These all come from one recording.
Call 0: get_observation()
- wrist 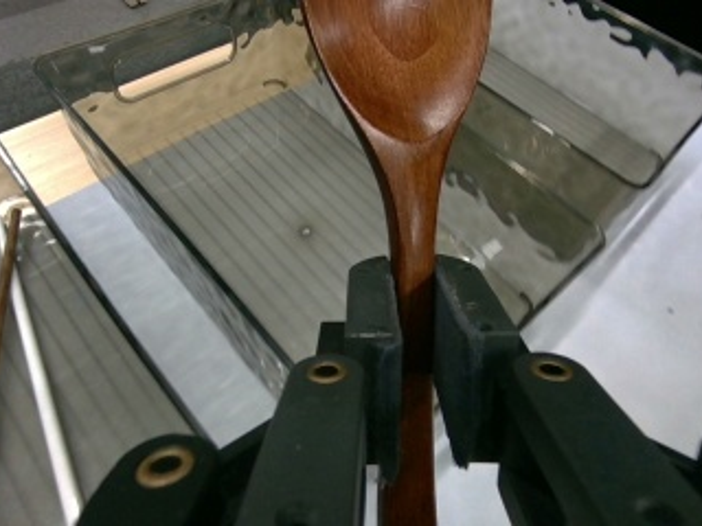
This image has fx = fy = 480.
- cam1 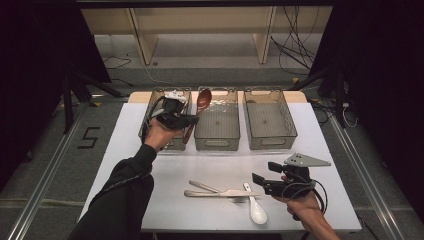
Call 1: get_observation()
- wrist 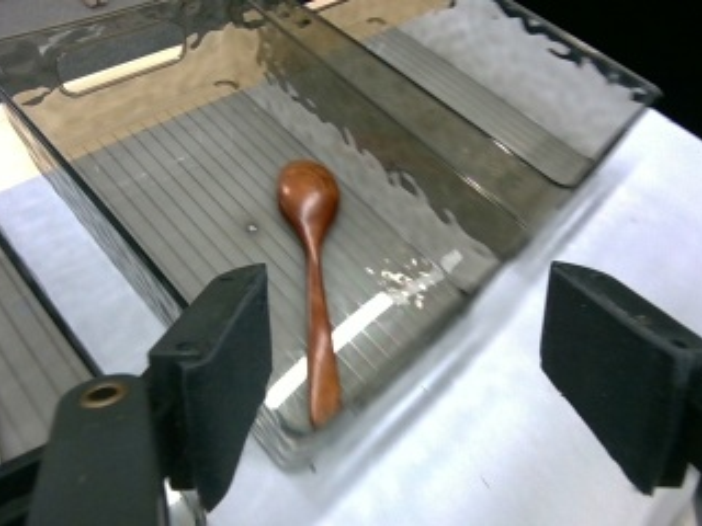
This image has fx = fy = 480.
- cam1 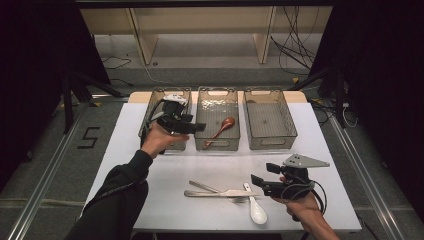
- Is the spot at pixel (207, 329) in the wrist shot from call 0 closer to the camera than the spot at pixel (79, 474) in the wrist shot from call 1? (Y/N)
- N
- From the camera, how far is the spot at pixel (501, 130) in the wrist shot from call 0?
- 27.6 centimeters
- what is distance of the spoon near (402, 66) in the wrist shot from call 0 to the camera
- 7.6 centimeters
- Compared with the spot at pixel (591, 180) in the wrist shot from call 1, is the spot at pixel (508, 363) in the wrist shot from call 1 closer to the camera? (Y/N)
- Y
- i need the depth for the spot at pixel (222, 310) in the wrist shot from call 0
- 21.7 centimeters
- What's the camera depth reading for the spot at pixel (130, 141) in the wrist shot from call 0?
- 31.2 centimeters
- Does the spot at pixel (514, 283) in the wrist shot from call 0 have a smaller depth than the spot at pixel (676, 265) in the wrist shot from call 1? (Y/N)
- Y
